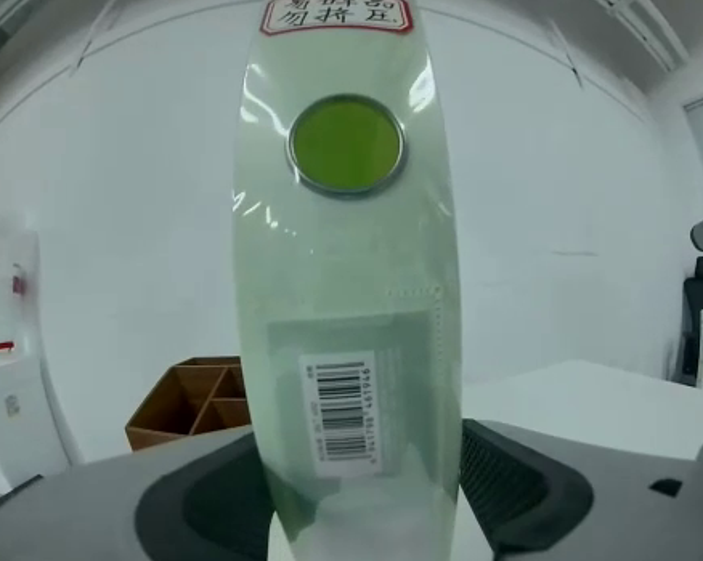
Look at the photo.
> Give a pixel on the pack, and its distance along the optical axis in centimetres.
(352, 298), 6.2 centimetres
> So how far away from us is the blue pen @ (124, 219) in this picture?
I'd need a view that shows the blue pen, and this one doesn't.
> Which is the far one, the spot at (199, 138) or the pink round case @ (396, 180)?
I don't see a pink round case.
